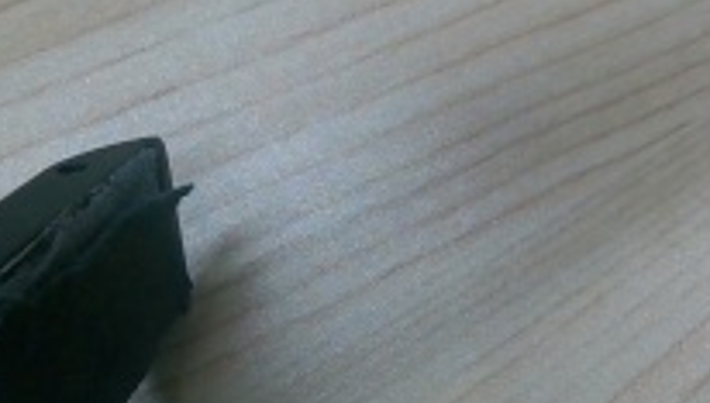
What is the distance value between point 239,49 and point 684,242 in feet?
0.246

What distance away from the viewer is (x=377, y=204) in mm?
111

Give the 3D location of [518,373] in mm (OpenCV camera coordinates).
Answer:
(22, 23, 100)

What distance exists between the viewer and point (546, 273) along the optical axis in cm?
10.4

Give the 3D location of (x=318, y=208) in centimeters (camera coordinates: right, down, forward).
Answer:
(-0.5, 0.1, 11.3)

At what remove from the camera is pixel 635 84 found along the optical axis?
0.365 ft

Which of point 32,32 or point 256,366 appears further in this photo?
point 32,32

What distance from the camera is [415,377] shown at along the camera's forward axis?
0.102m

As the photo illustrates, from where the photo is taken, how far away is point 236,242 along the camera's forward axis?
11.3 centimetres

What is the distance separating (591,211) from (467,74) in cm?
2.9

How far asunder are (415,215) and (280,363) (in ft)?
0.091

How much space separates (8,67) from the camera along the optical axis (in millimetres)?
128

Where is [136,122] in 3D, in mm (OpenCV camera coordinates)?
(-33, -12, 122)

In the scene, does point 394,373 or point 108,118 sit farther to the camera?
point 108,118

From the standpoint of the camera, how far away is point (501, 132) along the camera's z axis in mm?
112

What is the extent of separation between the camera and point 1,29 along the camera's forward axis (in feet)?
0.429

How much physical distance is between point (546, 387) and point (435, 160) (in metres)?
0.037

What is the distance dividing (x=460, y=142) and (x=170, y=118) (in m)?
0.045

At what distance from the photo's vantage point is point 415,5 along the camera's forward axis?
12.2cm

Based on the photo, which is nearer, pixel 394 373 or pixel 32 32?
pixel 394 373

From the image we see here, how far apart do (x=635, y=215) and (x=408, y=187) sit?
0.034 metres
